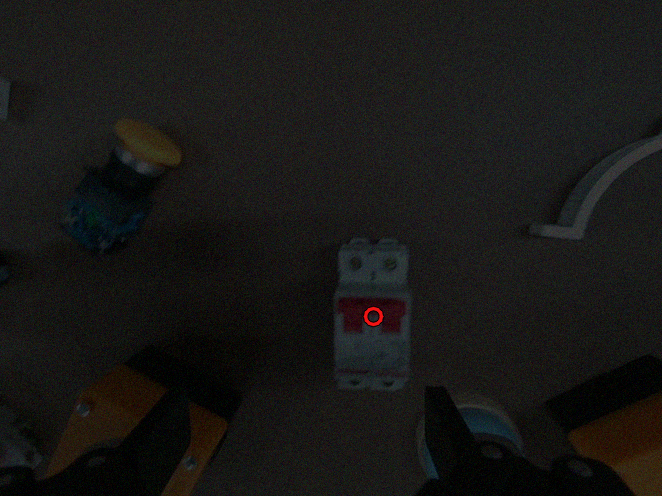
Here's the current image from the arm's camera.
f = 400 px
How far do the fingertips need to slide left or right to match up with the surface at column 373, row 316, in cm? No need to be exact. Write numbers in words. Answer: Three centimetres to the right.
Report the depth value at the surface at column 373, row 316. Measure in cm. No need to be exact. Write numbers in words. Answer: Nineteen centimetres.
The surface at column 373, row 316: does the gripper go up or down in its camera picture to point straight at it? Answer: Up.
